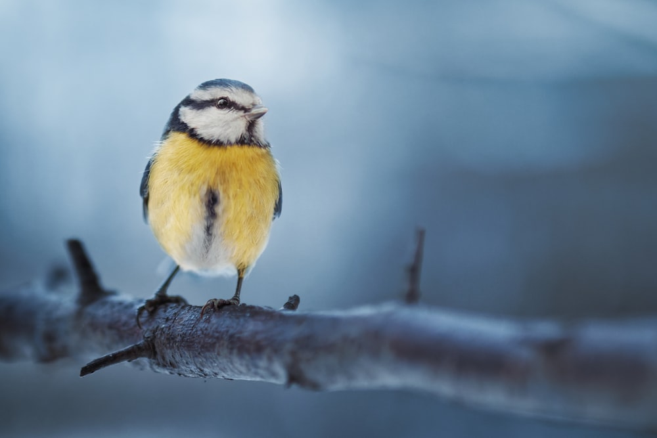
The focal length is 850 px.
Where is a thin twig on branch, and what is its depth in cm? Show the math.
Position in the image: (416, 268)
Edges: (411, 303), (421, 228)
Size in pixels = √((421 − 411)² + (303 − 228)²) = 76 px
Physical size ≈ 2.8 cm
Distance from the camera = focal length × physical size / size in pixels = 850 × 2.8 / 76 = 31.3 cm
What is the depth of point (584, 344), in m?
0.260
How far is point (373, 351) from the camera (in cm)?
28.9
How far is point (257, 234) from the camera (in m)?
0.426
